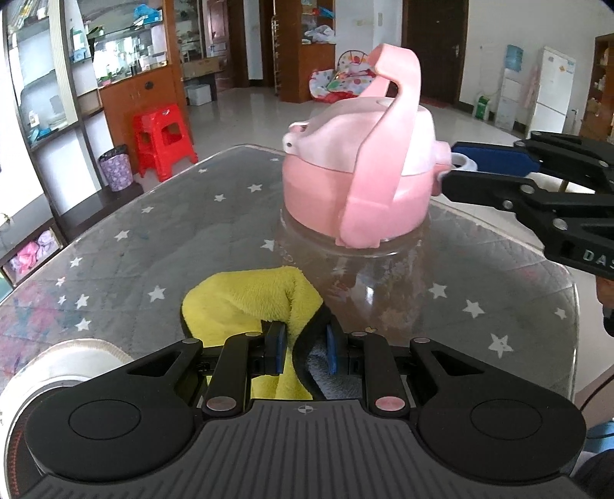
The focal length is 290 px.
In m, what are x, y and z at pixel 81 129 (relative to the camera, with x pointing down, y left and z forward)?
(-0.753, 1.369, 1.234)

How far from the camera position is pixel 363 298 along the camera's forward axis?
0.17m

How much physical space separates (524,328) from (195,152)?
2.59 meters

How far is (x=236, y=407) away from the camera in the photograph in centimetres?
6.1

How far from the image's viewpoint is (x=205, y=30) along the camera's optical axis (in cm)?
349.9

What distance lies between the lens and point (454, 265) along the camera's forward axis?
0.33 metres

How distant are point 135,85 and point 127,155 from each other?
0.61m

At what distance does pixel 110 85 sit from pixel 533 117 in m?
4.68

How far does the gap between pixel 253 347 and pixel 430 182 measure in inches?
4.94

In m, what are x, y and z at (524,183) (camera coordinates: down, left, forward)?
(-0.035, -0.113, 0.113)

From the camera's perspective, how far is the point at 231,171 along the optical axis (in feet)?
1.69

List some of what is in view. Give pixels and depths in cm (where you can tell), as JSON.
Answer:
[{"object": "round induction cooker", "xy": [46, 380]}, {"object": "pink lid", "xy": [357, 184]}, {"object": "small bin", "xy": [115, 172], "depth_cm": 165.1}, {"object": "clear bottle", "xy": [368, 276]}, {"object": "star-patterned table", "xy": [173, 237], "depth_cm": 37.6}, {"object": "red stool", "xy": [163, 145], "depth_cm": 179.2}]

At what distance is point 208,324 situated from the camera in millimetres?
155

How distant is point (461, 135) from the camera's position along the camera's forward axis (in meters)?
2.75

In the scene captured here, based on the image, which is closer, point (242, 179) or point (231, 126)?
point (242, 179)

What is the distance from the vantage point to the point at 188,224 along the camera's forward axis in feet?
1.31

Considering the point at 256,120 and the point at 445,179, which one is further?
the point at 256,120

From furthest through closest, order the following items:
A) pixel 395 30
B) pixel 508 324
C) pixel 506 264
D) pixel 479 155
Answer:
pixel 395 30 → pixel 506 264 → pixel 508 324 → pixel 479 155
